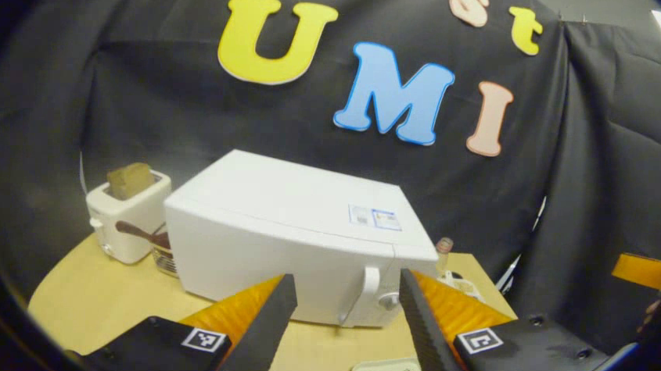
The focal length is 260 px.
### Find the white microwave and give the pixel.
<270, 226>

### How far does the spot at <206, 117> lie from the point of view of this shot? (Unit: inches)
around 27.6 inches

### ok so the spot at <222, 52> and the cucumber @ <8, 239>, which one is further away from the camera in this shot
cucumber not visible

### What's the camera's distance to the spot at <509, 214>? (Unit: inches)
around 36.2 inches

